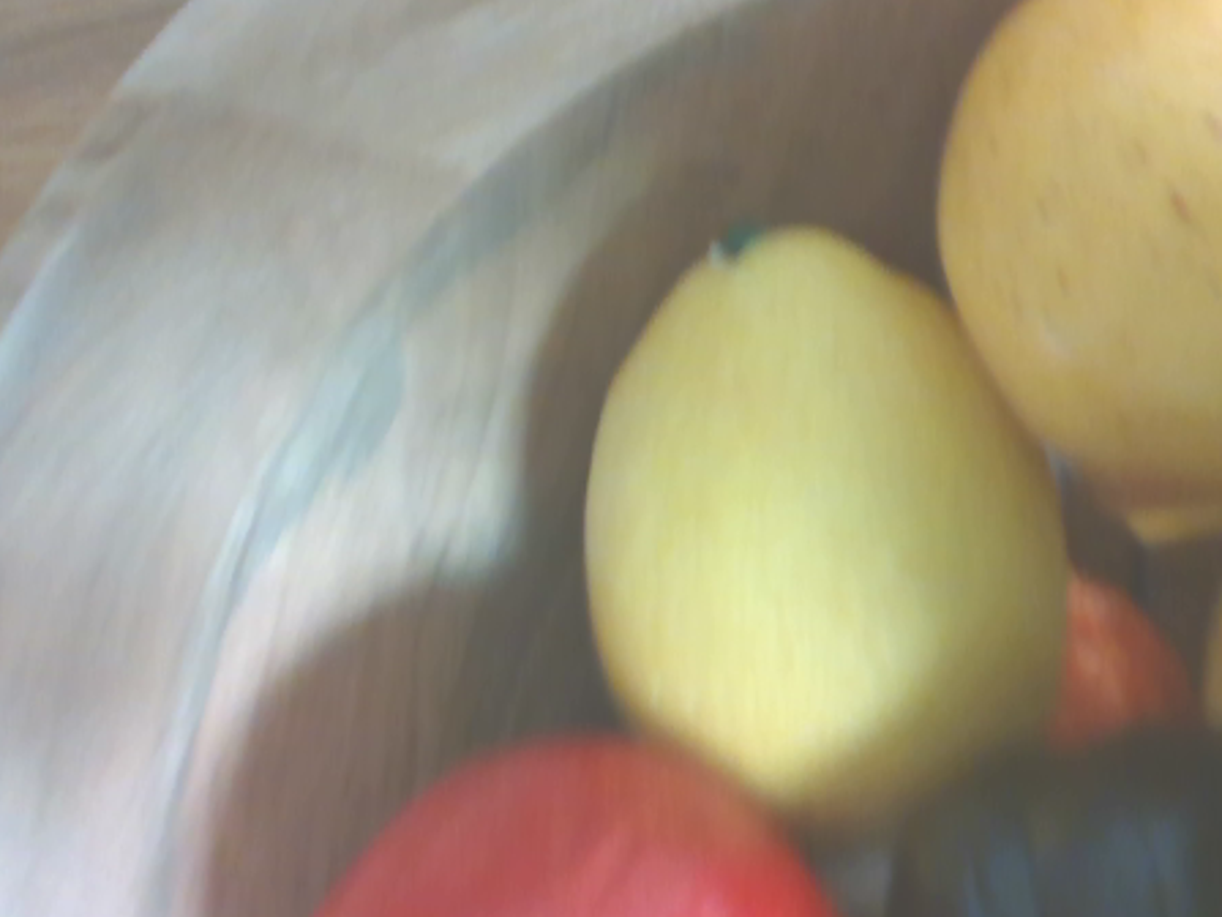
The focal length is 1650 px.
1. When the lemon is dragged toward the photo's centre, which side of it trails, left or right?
right
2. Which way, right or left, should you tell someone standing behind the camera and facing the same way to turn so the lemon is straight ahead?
right
